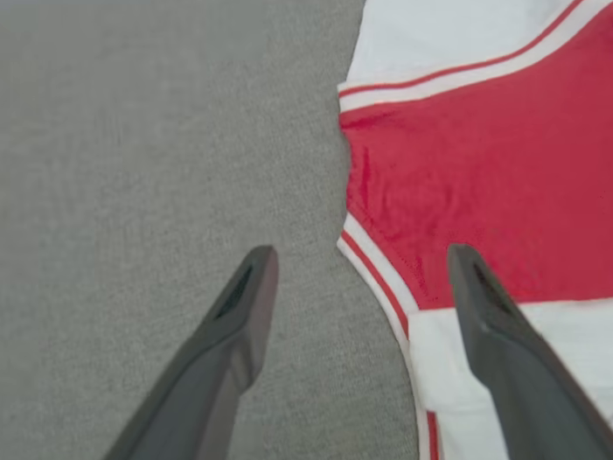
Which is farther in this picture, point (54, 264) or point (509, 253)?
point (54, 264)

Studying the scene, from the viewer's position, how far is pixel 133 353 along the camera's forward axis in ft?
0.721

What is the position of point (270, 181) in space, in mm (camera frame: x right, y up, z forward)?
(-18, 26, 231)

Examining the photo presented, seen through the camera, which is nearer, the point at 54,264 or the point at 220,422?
the point at 220,422

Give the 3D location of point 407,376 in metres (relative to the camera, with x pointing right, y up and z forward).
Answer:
(0.045, -0.066, 0.186)

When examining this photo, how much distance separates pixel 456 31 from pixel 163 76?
180 millimetres

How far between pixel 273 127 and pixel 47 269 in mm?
143

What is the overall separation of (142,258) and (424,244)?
0.145 metres

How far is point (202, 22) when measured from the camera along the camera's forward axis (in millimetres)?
292

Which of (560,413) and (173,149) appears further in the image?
(173,149)

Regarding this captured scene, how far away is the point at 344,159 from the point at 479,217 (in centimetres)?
7.6

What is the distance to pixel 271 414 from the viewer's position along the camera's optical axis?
195mm

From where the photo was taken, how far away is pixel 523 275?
0.179 m

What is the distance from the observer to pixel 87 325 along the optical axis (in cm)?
23.1

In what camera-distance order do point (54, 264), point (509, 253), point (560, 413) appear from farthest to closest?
point (54, 264) > point (509, 253) > point (560, 413)

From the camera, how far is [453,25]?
9.27 inches

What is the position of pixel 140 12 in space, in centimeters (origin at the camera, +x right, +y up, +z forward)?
(-11.4, 15.1, 31.2)

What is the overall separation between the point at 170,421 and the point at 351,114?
0.619 ft

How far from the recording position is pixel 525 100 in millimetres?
208

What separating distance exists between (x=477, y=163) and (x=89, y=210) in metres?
0.211

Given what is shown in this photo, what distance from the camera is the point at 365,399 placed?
0.616ft

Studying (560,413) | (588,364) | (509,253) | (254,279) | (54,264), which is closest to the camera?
(560,413)

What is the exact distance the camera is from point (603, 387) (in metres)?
0.156
